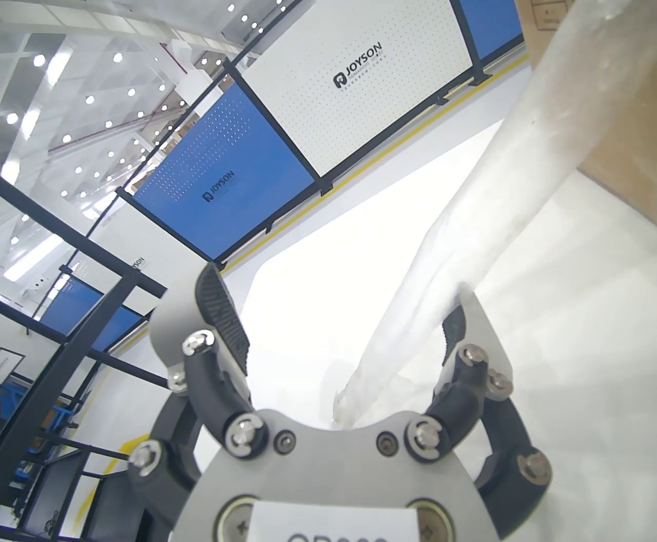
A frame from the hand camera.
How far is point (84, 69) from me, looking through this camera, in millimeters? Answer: about 3542 mm
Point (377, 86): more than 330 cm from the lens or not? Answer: no
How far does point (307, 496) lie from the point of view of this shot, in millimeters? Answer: about 50 mm
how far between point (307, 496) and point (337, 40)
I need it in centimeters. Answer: about 225.0 cm
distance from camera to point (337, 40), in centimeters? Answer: about 159.9 cm
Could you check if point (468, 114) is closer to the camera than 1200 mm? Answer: no
